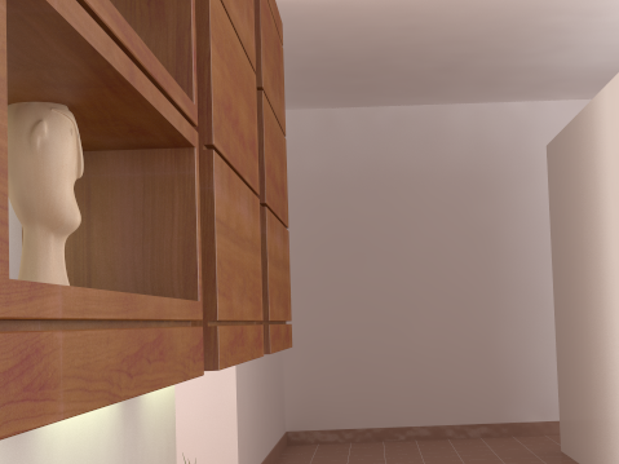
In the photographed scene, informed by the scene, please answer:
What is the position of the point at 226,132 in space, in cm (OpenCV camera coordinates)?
(-17, -21, 245)

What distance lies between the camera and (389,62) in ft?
23.5

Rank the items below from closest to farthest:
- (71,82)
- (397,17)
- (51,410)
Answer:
(51,410)
(71,82)
(397,17)

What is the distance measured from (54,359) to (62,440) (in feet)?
4.78

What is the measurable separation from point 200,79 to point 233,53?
40 centimetres

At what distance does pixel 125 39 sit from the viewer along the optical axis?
144 centimetres

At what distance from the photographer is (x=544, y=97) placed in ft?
27.7

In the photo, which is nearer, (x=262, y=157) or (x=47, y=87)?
(x=47, y=87)

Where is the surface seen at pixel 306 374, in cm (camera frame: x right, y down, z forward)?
(-2, 105, 851)

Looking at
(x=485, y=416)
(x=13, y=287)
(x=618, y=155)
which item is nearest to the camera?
(x=13, y=287)

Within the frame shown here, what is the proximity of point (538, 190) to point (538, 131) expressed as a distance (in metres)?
0.45

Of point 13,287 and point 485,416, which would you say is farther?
point 485,416

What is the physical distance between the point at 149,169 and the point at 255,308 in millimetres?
968

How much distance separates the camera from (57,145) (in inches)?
61.5

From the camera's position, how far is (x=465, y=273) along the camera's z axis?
8.50 metres

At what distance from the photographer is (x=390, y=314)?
8.50 m

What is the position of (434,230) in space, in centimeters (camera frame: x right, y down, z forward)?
(94, -1, 853)

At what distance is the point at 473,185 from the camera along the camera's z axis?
8.55 metres

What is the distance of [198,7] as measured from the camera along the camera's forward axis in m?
2.25

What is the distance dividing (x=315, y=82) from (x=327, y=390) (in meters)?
2.32

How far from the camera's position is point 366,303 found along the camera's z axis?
852 cm

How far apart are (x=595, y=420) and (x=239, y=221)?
13.3ft

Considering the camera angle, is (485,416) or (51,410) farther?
(485,416)
